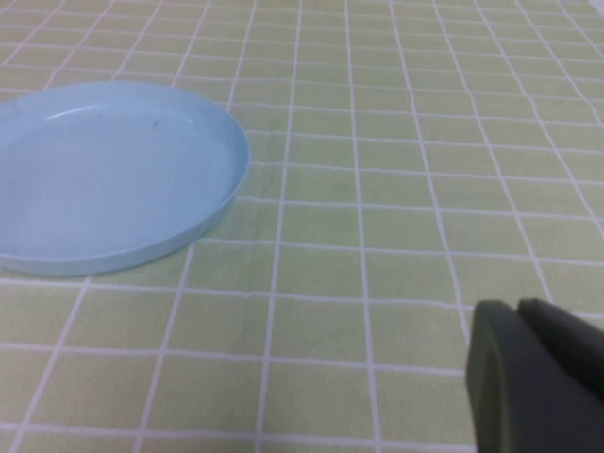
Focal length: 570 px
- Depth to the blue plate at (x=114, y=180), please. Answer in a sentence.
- I'd estimate 14.8 in.
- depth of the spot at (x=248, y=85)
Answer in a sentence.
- Its depth is about 19.3 in.
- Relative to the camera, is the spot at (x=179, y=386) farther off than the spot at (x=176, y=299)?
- No.
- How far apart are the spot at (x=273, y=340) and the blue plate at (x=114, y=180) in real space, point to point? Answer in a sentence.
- It comes to 6.5 in.
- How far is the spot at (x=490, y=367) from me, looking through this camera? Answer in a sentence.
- Its depth is about 3.6 in.
